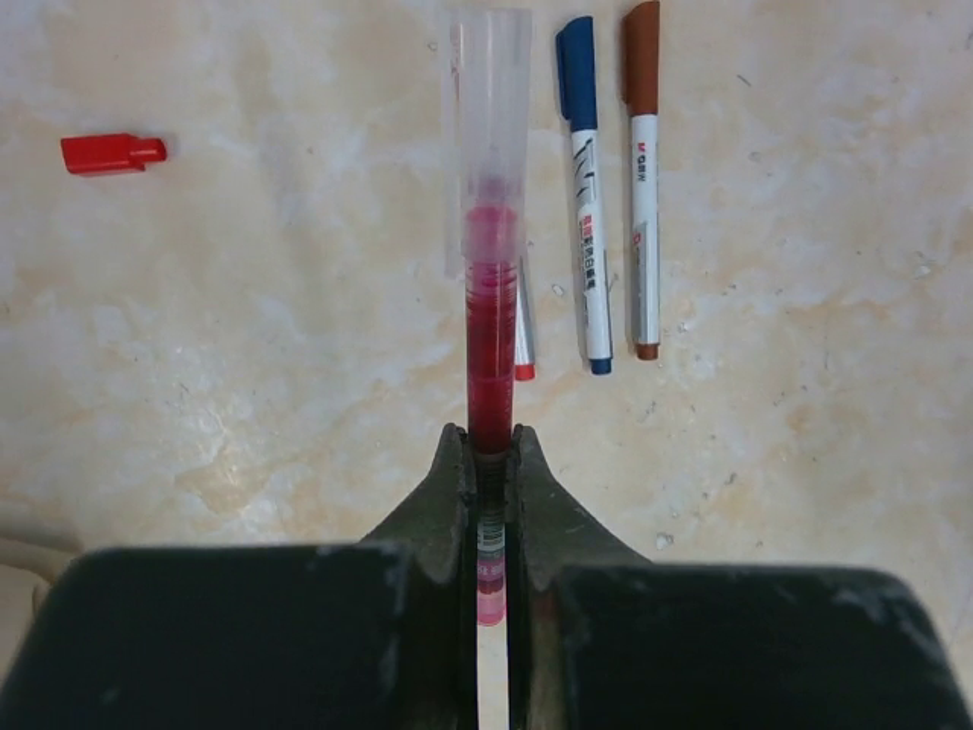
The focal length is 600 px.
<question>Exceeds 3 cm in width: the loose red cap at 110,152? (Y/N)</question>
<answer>N</answer>
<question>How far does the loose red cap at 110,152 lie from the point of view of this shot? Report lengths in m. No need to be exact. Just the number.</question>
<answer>0.22</answer>
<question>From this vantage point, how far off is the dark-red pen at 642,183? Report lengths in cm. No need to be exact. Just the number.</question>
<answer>24</answer>
